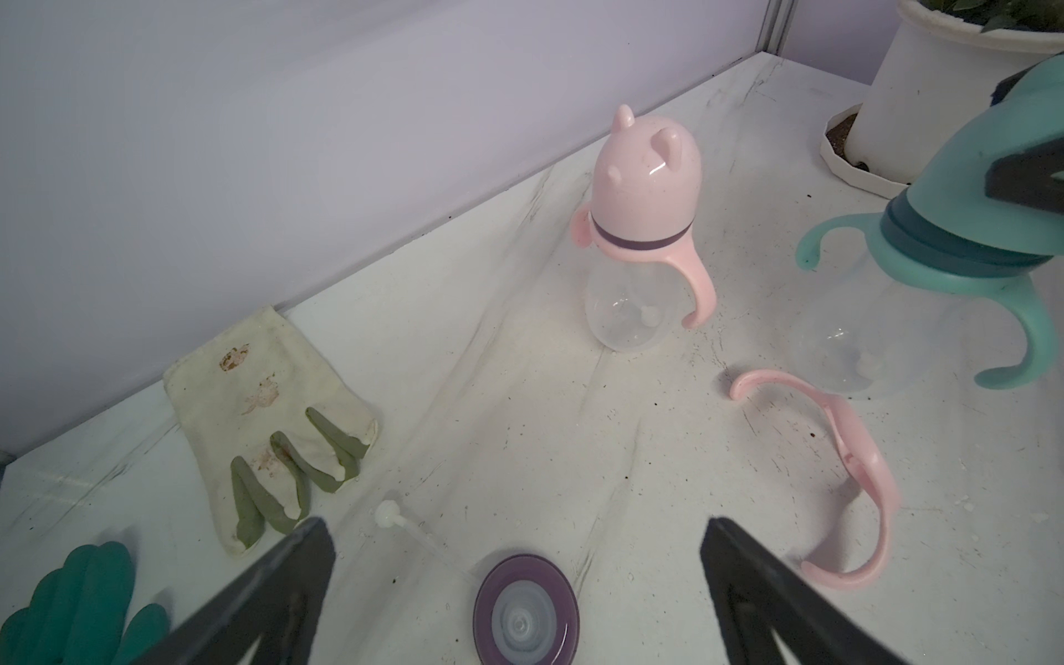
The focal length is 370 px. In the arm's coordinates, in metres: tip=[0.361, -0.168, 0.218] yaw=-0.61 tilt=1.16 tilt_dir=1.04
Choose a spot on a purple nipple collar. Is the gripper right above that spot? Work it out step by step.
Purple nipple collar: pixel (525, 610)
Going straight down, the gripper lands at: (571, 605)
Error right in the picture ~ -0.028 m
Error up in the picture ~ -0.002 m
Picture right, in the arm's axes = (cos(yaw), sin(yaw)) = (cos(-0.61), sin(-0.61)) = (0.820, -0.573)
Picture up, in the arm's axes = (-sin(yaw), cos(yaw)) = (0.573, 0.820)
Move = error right * picture right + error up * picture up = -0.028 * (0.820, -0.573) + (-0.002) * (0.573, 0.820) = (-0.024, 0.014) m
Target = tip + move = (0.361, -0.168) + (-0.024, 0.014) = (0.337, -0.154) m
Distance to move = sqrt((-0.024)**2 + 0.014**2) = 0.028 m
Lined up (within 0.02 m)? 0.028 >= 0.02, so no
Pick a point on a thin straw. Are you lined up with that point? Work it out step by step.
Thin straw: pixel (397, 518)
Going straight down, the gripper lands at: (571, 605)
Error right in the picture ~ -0.130 m
Error up in the picture ~ 0.053 m
Picture right, in the arm's axes = (cos(yaw), sin(yaw)) = (cos(-0.61), sin(-0.61)) = (0.820, -0.573)
Picture up, in the arm's axes = (-sin(yaw), cos(yaw)) = (0.573, 0.820)
Move = error right * picture right + error up * picture up = -0.130 * (0.820, -0.573) + 0.053 * (0.573, 0.820) = (-0.076, 0.118) m
Target = tip + move = (0.361, -0.168) + (-0.076, 0.118) = (0.285, -0.050) m
Distance to move = sqrt((-0.076)**2 + 0.118**2) = 0.140 m
Lined up (within 0.02 m)? 0.140 >= 0.02, so no
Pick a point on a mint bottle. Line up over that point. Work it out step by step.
Mint bottle: pixel (949, 241)
Going straight down, the gripper lands at: (571, 605)
Error right in the picture ~ 0.208 m
Error up in the picture ~ 0.128 m
Picture right, in the arm's axes = (cos(yaw), sin(yaw)) = (cos(-0.61), sin(-0.61)) = (0.820, -0.573)
Picture up, in the arm's axes = (-sin(yaw), cos(yaw)) = (0.573, 0.820)
Move = error right * picture right + error up * picture up = 0.208 * (0.820, -0.573) + 0.128 * (0.573, 0.820) = (0.244, -0.014) m
Target = tip + move = (0.361, -0.168) + (0.244, -0.014) = (0.605, -0.182) m
Distance to move = sqrt(0.244**2 + (-0.014)**2) = 0.244 m
Already lined up (within 0.02 m)? 0.244 >= 0.02, so no
